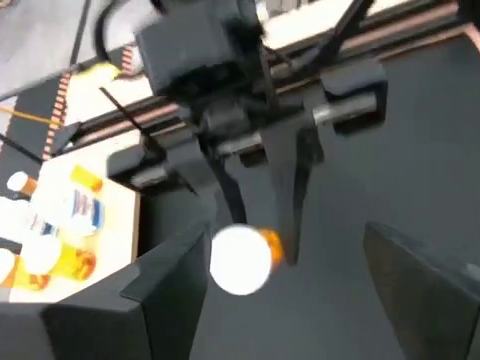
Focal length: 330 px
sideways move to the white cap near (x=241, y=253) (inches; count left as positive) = +0.6
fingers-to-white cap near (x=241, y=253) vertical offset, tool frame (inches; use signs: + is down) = +0.6
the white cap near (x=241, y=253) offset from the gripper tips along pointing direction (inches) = 0.7
